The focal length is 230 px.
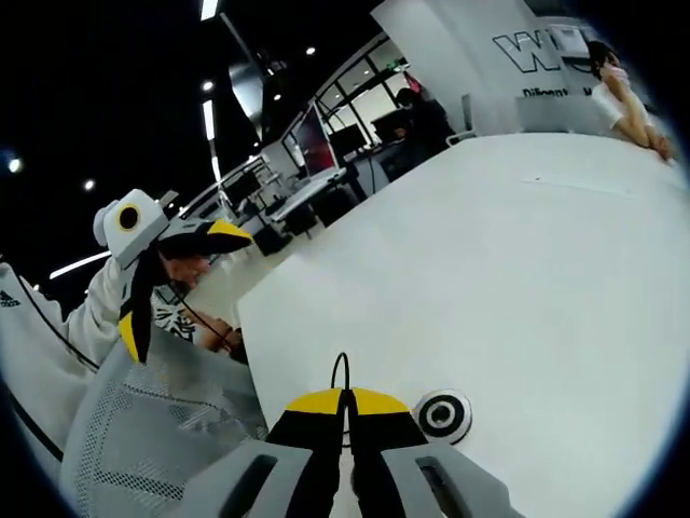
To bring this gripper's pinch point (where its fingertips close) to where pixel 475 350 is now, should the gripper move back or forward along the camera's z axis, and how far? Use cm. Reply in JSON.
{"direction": "forward", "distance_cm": 3.6}

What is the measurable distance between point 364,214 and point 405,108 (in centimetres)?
188.8

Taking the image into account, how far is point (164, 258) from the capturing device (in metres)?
0.201

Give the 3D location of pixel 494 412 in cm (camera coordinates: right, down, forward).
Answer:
(10.3, 9.7, 11.3)

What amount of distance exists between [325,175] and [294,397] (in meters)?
0.670

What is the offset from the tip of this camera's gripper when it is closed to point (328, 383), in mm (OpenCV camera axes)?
(-24, 48, 86)

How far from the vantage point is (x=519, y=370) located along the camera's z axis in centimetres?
12.5

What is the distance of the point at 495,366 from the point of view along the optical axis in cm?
14.1

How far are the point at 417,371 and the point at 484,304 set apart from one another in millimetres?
91

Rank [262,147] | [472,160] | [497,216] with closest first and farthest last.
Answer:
[497,216], [472,160], [262,147]

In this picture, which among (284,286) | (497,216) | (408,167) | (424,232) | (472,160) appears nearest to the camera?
(497,216)

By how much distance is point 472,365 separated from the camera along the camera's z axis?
153mm

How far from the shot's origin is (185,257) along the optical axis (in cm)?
20.6

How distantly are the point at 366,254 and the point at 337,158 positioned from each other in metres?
0.368

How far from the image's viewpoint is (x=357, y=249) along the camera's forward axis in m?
0.417

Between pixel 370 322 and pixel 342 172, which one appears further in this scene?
pixel 342 172

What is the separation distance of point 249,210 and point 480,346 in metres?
3.390

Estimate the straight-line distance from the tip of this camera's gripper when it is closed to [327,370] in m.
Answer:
0.112

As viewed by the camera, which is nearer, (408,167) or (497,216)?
(497,216)

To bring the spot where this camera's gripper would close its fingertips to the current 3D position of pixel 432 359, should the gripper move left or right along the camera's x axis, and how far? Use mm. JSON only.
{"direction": "right", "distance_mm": 69}

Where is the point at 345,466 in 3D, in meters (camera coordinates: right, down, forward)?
(-0.002, 0.150, 0.132)

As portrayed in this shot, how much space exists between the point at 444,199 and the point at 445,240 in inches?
6.16

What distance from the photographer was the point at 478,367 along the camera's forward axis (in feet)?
0.488

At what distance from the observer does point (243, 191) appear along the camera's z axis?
2692 millimetres

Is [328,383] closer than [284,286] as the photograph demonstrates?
Yes

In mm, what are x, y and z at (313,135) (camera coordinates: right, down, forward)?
(-112, -453, 638)

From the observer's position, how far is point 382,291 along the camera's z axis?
28.7cm
